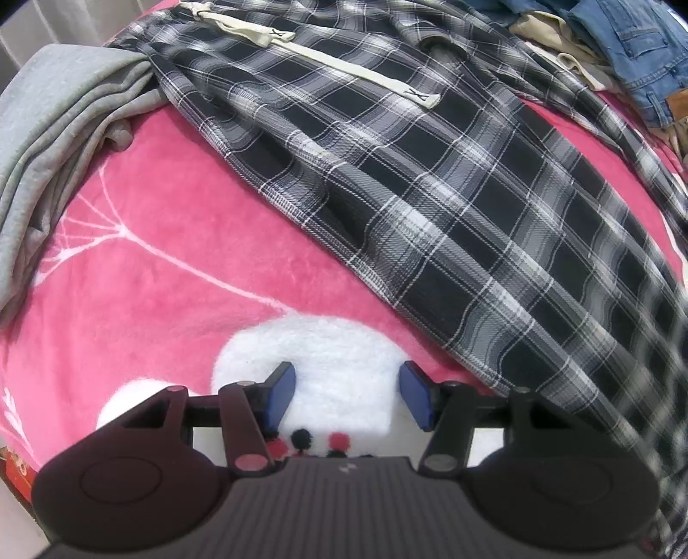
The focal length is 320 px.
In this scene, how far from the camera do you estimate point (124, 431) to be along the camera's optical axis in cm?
6.2

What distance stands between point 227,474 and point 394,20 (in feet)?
1.34

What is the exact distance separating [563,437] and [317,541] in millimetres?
61

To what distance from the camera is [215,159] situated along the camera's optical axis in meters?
0.21

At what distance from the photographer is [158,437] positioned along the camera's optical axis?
0.205ft

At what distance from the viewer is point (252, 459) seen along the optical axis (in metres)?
0.06

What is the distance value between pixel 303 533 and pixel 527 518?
1.54 inches

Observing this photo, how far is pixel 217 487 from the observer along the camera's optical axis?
0.166 ft

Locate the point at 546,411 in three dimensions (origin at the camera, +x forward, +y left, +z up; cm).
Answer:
(7.5, -5.8, -3.3)

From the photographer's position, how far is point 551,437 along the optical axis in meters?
0.06

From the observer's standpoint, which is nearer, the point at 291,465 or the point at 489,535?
the point at 489,535

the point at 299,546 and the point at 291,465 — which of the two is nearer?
the point at 299,546

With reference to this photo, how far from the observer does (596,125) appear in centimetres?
25.8

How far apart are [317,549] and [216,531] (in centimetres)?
1.7

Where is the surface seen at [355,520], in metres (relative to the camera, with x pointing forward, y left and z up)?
(0.045, -0.002, -0.038)

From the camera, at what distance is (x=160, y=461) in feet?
0.18

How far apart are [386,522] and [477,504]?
0.02 metres

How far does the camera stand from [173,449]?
0.06 meters

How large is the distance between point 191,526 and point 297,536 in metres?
0.02

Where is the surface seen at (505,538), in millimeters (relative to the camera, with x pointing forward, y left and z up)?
(37, -26, -40)
